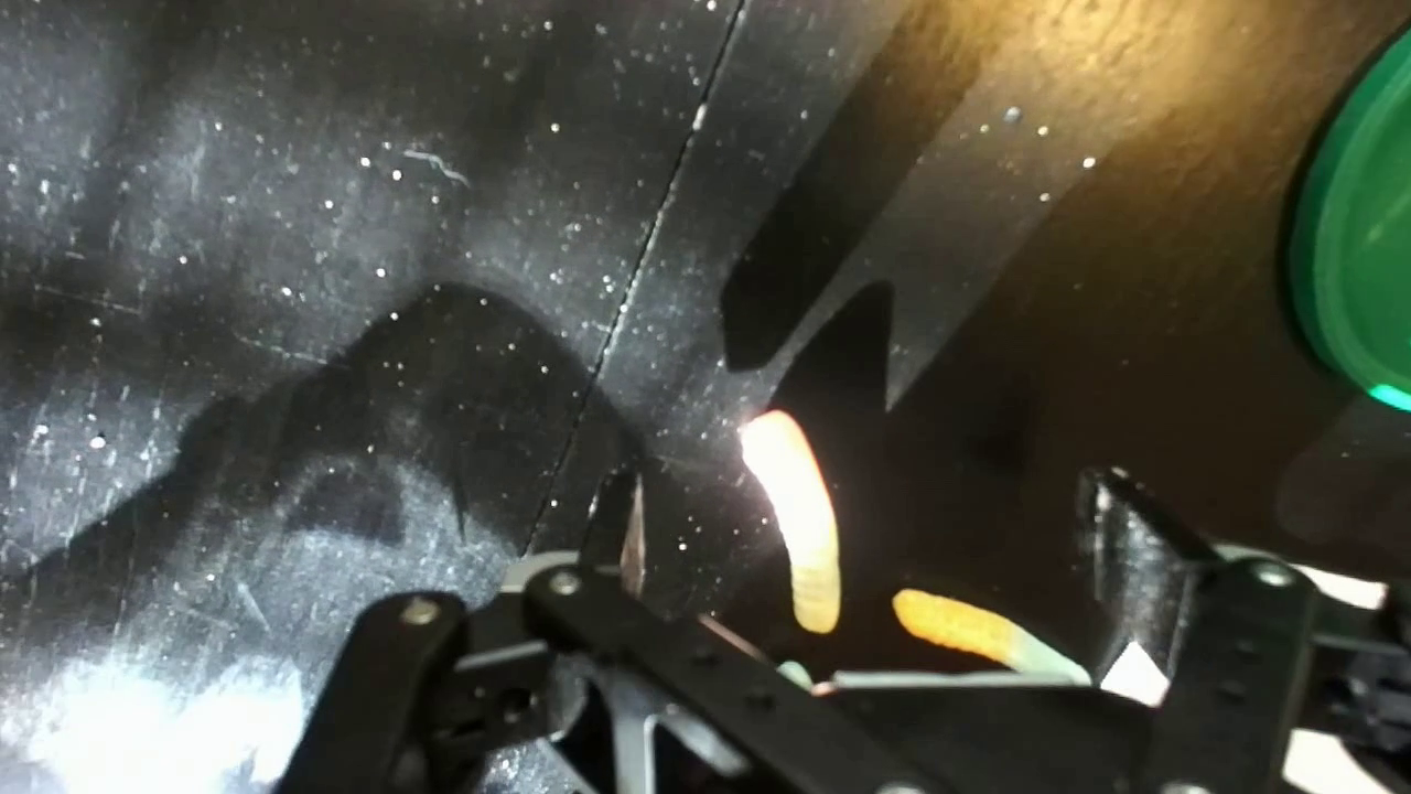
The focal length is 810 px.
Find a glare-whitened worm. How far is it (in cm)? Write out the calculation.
Position in the image: (805, 517)
Edges: (779, 528), (834, 510)
Apparent span = √((834 - 779)² + (528 - 510)²) = 58 px
Physical span ≈ 1.2 cm
Distance = focal length × physical span / apparent span = 810 × 1.2 / 58 = 16.8 cm
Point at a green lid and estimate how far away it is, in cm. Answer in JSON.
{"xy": [1361, 233], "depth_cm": 15.5}
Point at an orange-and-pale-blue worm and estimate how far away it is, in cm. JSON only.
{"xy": [980, 630], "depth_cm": 18.4}
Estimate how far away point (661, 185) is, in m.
0.148
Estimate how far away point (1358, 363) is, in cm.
16.4
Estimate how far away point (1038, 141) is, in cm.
14.9
